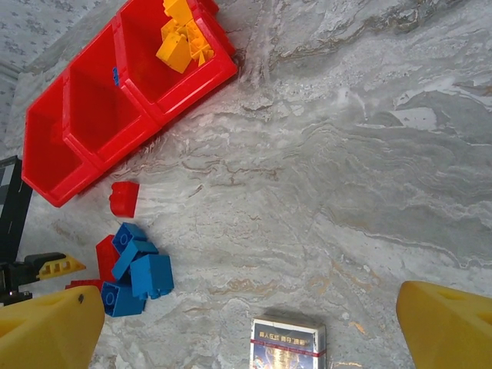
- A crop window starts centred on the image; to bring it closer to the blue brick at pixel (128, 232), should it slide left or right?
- left
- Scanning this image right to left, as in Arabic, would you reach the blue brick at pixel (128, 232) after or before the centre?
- after
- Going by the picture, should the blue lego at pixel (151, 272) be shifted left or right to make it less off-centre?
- right
